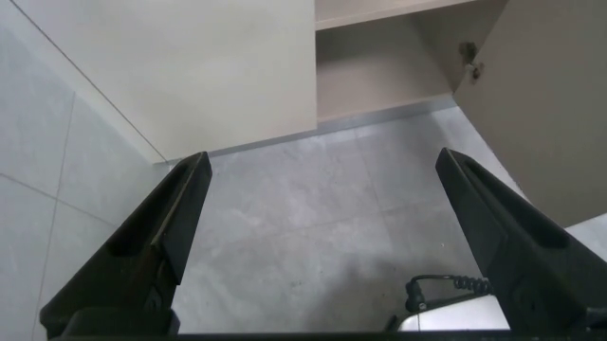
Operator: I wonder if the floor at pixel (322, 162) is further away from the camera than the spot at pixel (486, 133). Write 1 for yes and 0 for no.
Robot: 1
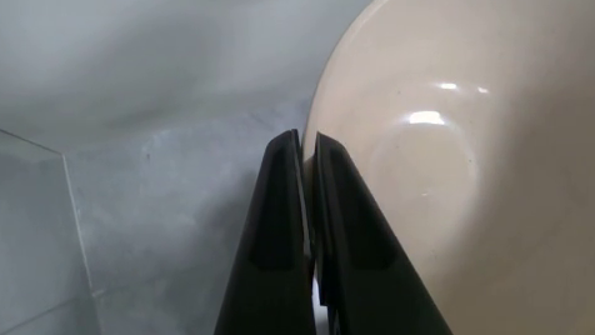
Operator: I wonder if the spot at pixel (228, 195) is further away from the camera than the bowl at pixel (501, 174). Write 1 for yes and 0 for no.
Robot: 1
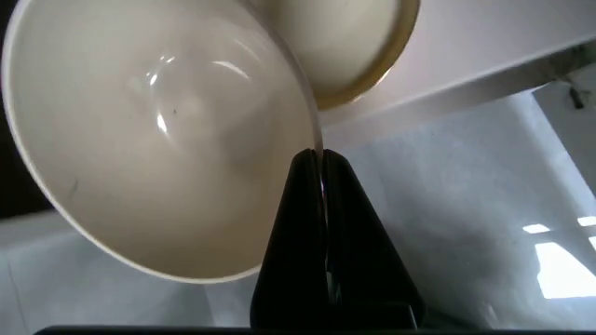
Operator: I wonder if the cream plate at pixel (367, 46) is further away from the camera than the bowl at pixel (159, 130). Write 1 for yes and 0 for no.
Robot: 1
